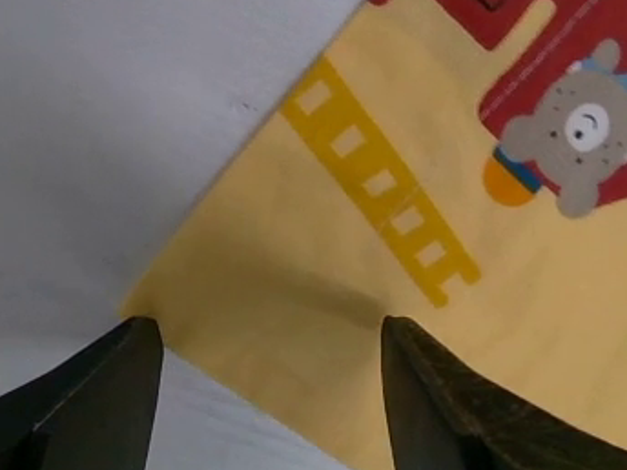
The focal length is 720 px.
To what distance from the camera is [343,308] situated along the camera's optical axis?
150 millimetres

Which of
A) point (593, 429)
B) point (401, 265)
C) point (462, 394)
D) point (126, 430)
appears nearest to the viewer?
point (462, 394)

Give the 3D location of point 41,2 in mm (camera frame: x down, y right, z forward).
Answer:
(-40, -47, 123)

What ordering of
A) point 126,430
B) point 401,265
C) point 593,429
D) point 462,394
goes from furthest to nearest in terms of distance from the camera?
point 593,429
point 401,265
point 126,430
point 462,394

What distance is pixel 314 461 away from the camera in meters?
0.163

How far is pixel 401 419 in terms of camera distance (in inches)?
4.98

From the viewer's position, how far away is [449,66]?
13.5cm

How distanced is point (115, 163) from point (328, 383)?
0.065 meters

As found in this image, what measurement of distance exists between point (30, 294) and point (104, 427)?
4.3 centimetres

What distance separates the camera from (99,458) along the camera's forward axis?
10.7 centimetres

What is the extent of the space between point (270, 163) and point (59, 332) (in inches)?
2.21

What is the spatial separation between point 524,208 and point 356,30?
0.165ft

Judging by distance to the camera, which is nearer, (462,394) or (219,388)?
(462,394)

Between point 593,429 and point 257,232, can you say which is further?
point 593,429

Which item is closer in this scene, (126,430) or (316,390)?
(126,430)

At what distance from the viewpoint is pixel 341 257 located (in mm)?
146

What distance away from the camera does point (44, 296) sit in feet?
0.464

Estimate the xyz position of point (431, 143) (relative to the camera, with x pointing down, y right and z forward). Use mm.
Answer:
(-18, 23, 140)

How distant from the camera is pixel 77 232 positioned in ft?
0.452

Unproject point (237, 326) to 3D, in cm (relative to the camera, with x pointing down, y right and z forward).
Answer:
(1.9, -1.6, 14.9)

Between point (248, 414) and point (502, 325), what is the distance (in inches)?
2.32

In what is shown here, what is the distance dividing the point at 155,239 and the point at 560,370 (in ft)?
0.310

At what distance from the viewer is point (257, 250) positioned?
5.64 inches
